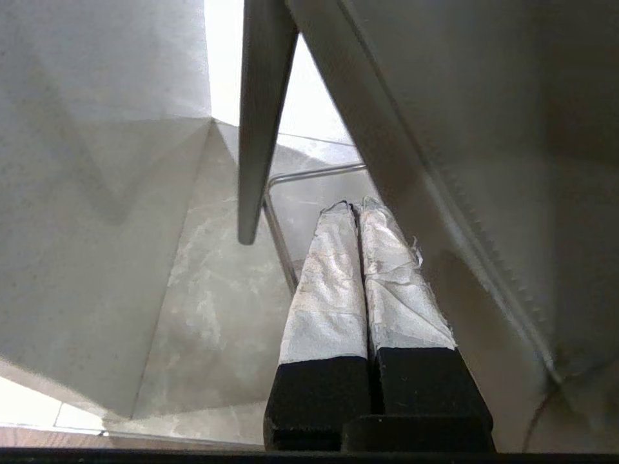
the spot at 163,114 farther than the spot at 136,57 by ... 0.117 m
the spot at 225,384 depth from viewpoint ... 0.614 m
the spot at 167,220 camera depth ... 0.634 m
distance from camera to the spot at 186,92 ... 0.648 m
depth reading for the spot at 161,125 ... 0.560 m
depth at the spot at 240,388 ... 0.614 m
